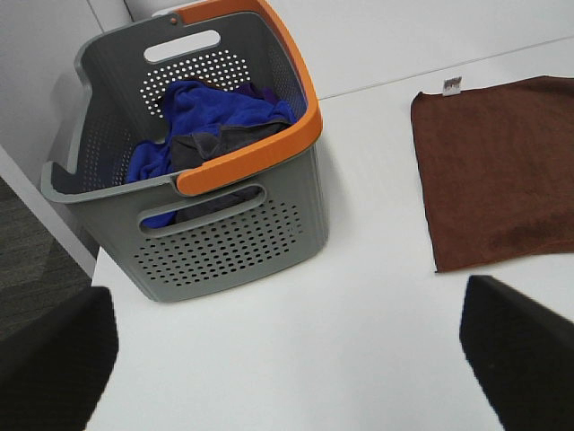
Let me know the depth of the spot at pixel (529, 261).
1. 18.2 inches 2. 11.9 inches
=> 1. 18.2 inches
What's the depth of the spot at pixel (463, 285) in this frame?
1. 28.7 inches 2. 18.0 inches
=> 2. 18.0 inches
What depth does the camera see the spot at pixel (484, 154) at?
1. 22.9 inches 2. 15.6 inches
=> 1. 22.9 inches
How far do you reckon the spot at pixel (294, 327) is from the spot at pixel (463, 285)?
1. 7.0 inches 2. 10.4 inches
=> 1. 7.0 inches
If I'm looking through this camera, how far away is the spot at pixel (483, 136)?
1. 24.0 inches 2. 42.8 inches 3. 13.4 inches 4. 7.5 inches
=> 1. 24.0 inches
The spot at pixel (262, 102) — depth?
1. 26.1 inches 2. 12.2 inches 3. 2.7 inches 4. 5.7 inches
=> 1. 26.1 inches
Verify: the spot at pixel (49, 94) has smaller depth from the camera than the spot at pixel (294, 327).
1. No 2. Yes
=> 1. No
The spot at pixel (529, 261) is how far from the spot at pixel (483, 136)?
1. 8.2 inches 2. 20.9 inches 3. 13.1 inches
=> 1. 8.2 inches
